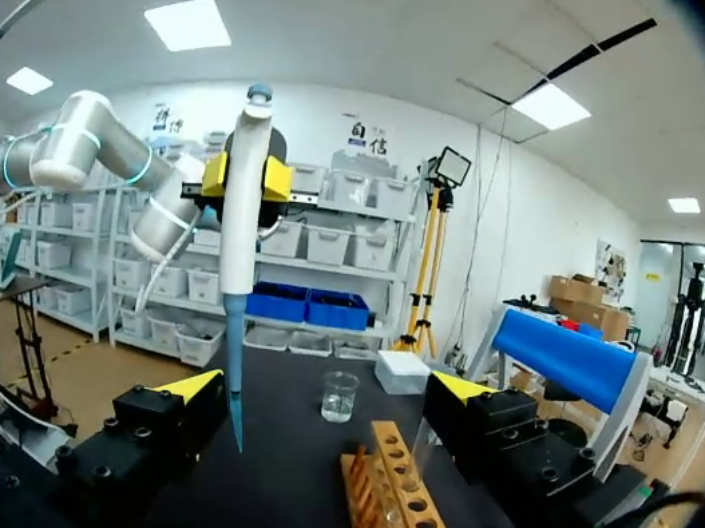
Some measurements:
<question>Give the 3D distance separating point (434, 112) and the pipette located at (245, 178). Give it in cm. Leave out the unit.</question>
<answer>292.2</answer>
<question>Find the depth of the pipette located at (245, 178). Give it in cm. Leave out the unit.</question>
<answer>16.4</answer>
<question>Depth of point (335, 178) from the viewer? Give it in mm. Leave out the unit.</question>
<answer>1916</answer>
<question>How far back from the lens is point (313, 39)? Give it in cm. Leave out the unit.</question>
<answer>165.1</answer>
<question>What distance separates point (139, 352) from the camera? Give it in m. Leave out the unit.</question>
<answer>1.770</answer>
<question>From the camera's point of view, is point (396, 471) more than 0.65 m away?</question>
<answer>No.</answer>
